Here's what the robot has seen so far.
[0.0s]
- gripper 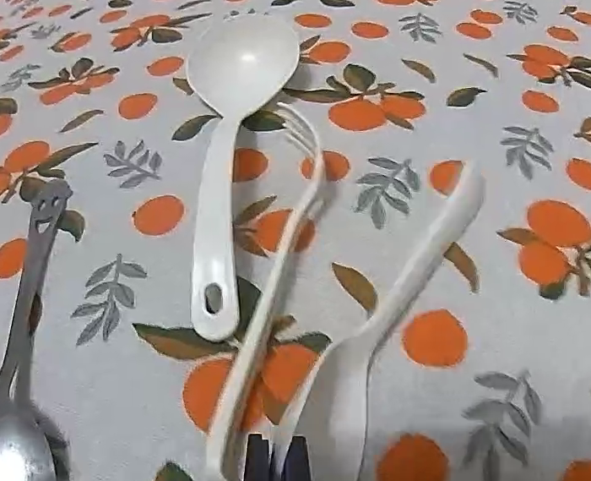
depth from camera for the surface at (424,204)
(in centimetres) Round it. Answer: 19 cm
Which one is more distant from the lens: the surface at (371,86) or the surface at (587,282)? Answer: The surface at (371,86)
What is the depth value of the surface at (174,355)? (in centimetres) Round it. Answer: 16 cm
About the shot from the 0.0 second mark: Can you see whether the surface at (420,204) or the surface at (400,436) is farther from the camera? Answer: The surface at (420,204)
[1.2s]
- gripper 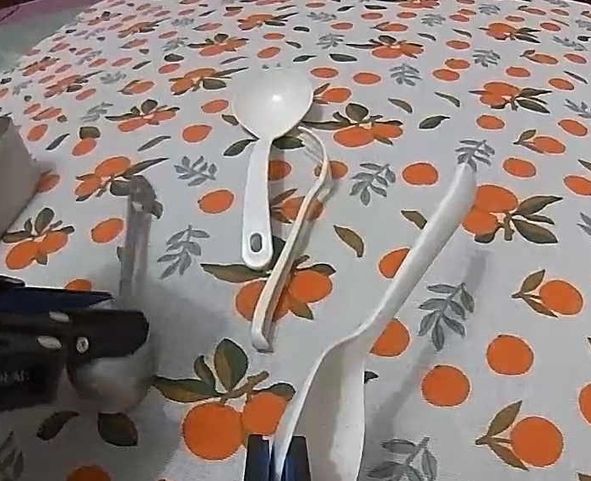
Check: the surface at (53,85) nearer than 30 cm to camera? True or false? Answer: False
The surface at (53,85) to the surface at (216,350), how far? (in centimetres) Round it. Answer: 41 cm
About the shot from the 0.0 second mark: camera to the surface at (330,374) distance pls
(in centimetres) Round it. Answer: 15 cm
